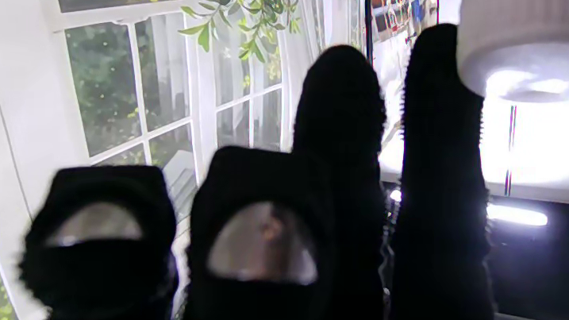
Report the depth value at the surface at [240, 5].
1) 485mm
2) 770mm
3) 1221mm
2
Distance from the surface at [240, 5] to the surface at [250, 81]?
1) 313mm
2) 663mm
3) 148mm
3
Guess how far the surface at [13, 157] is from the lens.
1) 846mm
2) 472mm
2
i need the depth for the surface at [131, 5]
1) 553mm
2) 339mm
1
